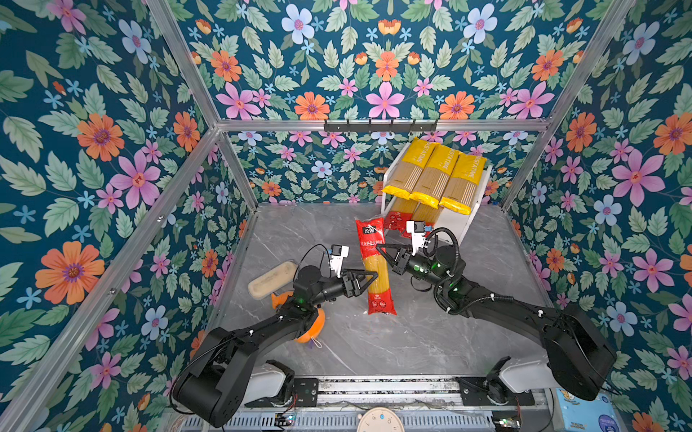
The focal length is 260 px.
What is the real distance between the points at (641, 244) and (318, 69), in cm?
100.3
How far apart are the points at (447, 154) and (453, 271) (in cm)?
46.4
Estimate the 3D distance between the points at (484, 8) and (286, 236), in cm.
99.3
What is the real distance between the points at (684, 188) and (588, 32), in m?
0.51
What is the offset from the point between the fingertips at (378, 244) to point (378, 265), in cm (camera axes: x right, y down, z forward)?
0.0, 5.9, -0.1
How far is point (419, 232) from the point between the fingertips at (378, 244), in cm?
12.4
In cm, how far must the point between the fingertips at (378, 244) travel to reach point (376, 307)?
18.7
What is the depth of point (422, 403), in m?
0.74
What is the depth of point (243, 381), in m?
0.45
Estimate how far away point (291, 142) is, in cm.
102.3
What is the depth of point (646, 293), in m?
0.65
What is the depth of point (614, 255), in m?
0.73
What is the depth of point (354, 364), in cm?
81.4
